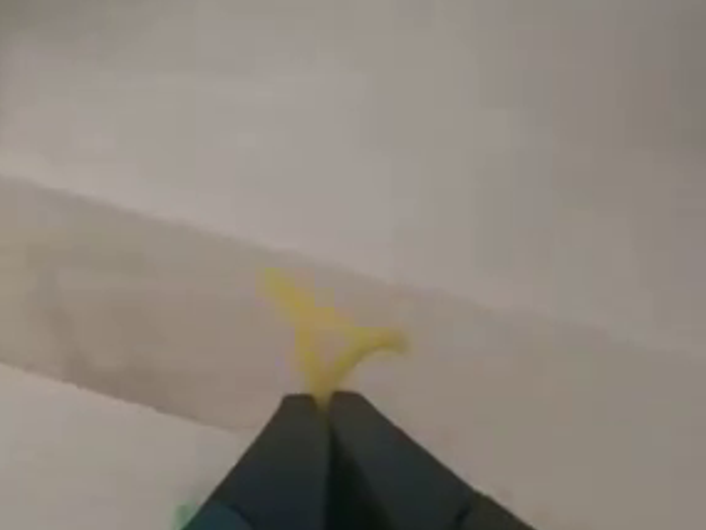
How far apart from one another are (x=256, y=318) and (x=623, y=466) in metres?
0.10

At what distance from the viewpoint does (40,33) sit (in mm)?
206

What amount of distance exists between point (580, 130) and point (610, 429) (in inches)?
2.94

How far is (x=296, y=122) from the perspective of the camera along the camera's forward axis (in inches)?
8.21

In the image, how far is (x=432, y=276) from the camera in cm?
20.8

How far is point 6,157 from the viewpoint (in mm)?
203

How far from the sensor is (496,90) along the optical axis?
21.2 centimetres

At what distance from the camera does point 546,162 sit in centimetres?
21.2

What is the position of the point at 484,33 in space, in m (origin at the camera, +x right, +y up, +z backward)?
(0.032, 0.058, -0.213)

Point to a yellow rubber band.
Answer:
(315, 338)

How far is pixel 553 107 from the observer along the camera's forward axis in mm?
213

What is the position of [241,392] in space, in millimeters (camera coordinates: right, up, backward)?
(-29, -33, -203)

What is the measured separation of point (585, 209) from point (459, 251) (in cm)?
3.3

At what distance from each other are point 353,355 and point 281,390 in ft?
0.07

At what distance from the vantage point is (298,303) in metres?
0.21
